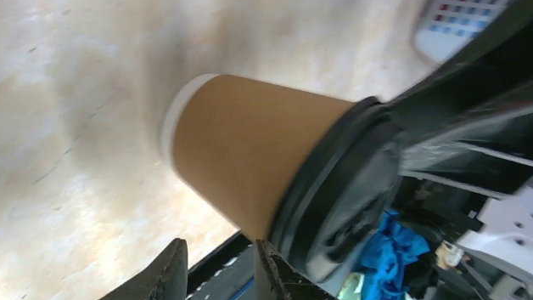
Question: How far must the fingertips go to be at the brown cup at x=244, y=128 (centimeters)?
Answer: 5.3

